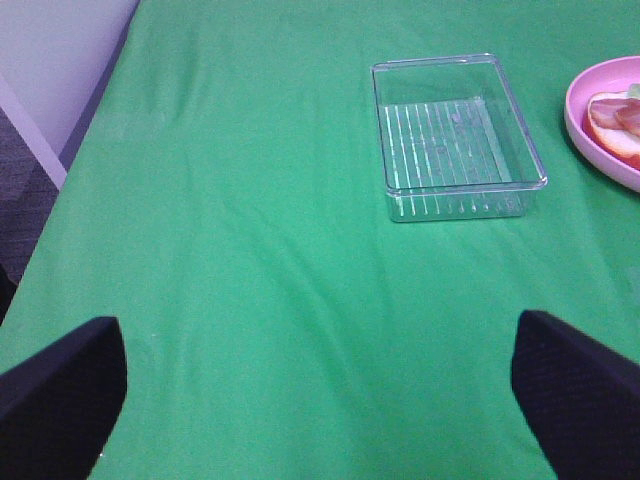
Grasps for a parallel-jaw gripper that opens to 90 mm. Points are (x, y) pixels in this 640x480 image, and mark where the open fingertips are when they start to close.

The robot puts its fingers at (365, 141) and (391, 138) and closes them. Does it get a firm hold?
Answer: Yes

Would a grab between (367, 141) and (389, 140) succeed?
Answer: Yes

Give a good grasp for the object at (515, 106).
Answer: [[486, 125], [532, 126]]

